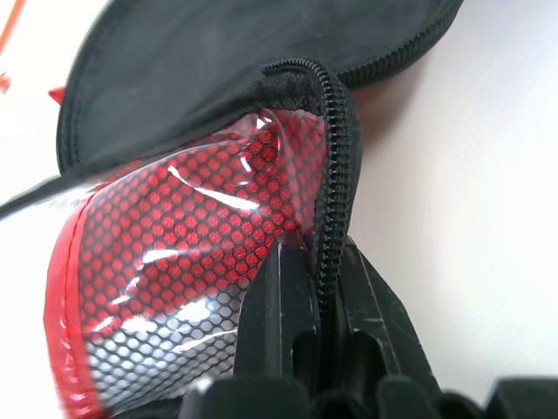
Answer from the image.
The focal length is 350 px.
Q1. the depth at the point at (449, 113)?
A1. It's 13.4 cm away.

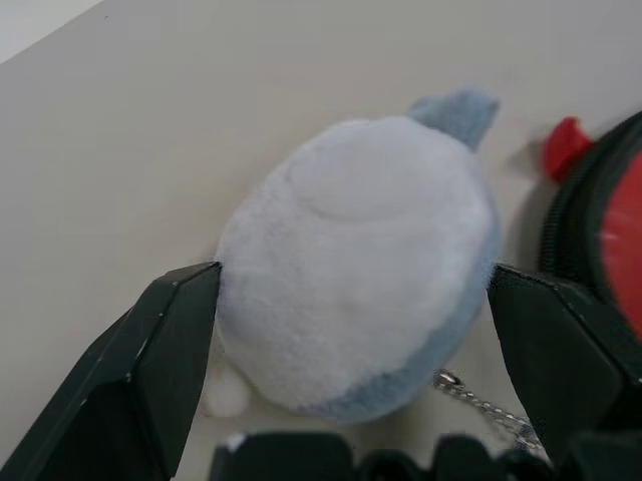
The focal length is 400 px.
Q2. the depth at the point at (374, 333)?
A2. It's 8.2 cm away.

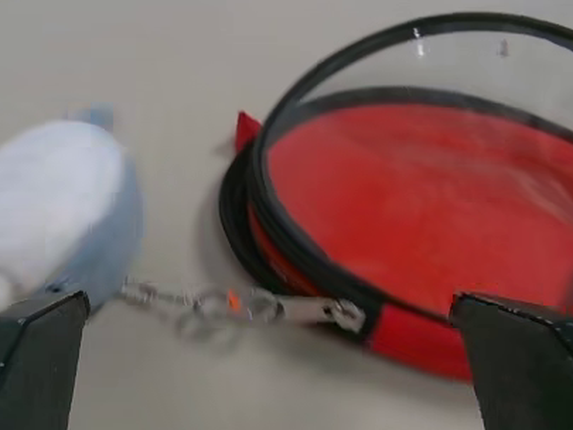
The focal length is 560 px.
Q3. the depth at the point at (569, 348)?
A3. It's 7.4 cm away.

